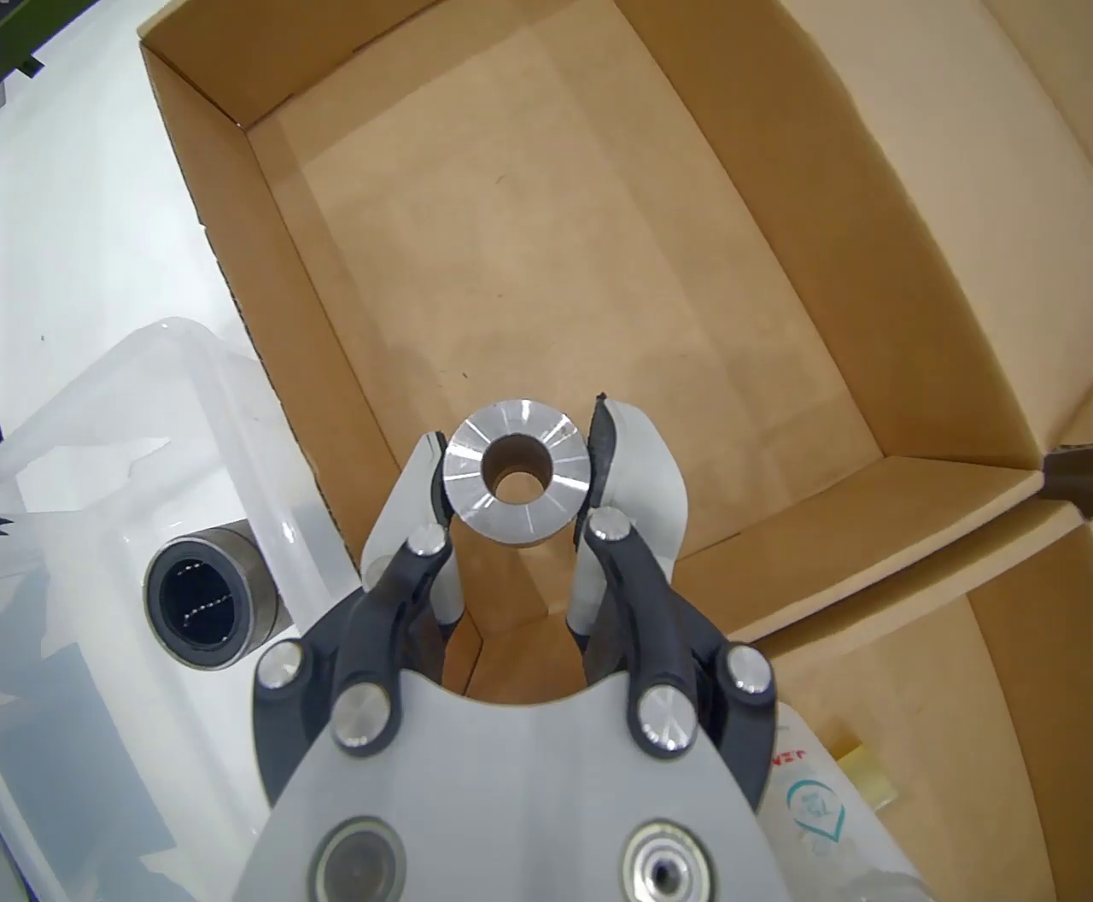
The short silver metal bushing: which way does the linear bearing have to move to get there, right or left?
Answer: right
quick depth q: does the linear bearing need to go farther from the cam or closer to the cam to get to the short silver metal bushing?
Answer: closer
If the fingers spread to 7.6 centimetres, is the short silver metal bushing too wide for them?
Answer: no
